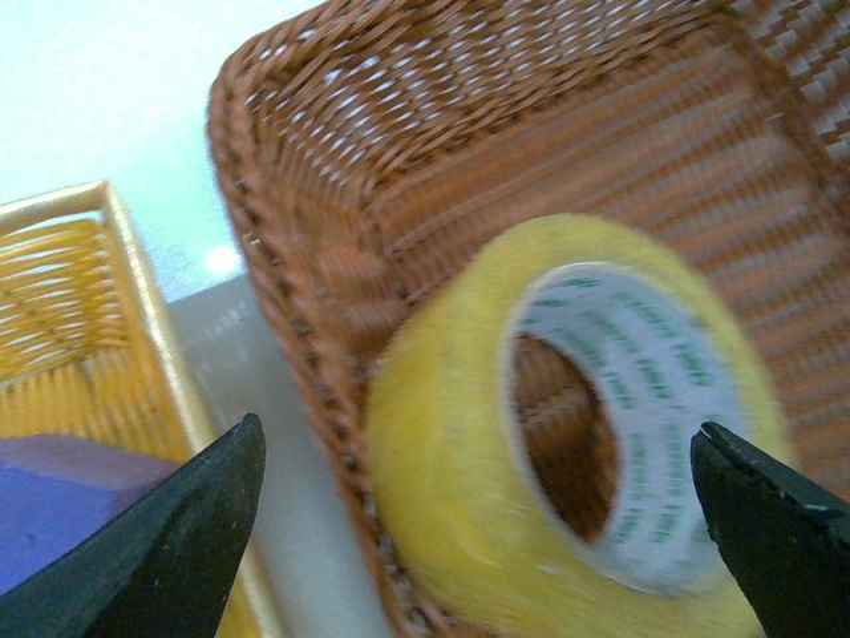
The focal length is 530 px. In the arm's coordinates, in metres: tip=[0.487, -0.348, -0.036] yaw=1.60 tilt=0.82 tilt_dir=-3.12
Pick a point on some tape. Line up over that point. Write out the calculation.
Tape: pixel (445, 457)
Where the gripper would land: (458, 447)
Error right in the picture ~ -0.003 m
Error up in the picture ~ -0.003 m
Picture right, in the arm's axes = (cos(yaw), sin(yaw)) = (cos(1.60), sin(1.60)) = (-0.029, 1.000)
Picture up, in the arm's axes = (-sin(yaw), cos(yaw)) = (-1.000, -0.029)
Move = error right * picture right + error up * picture up = -0.003 * (-0.029, 1.000) + (-0.003) * (-1.000, -0.029) = (0.003, -0.003) m
Target = tip + move = (0.487, -0.348) + (0.003, -0.003) = (0.490, -0.351) m
Length of the move = sqrt(0.003**2 + (-0.003)**2) = 0.004 m
Lined up before the move (within 0.02 m)? 0.004 < 0.02, so yes
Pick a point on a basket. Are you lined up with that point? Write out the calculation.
Basket: pixel (332, 172)
Where the gripper would land: (458, 447)
Error right in the picture ~ -0.046 m
Error up in the picture ~ 0.112 m
Picture right, in the arm's axes = (cos(yaw), sin(yaw)) = (cos(1.60), sin(1.60)) = (-0.029, 1.000)
Picture up, in the arm's axes = (-sin(yaw), cos(yaw)) = (-1.000, -0.029)
Move = error right * picture right + error up * picture up = -0.046 * (-0.029, 1.000) + 0.112 * (-1.000, -0.029) = (-0.111, -0.049) m
Target = tip + move = (0.487, -0.348) + (-0.111, -0.049) = (0.376, -0.397) m
Length of the move = sqrt((-0.111)**2 + (-0.049)**2) = 0.121 m
Lined up (within 0.02 m)? 0.121 >= 0.02, so no
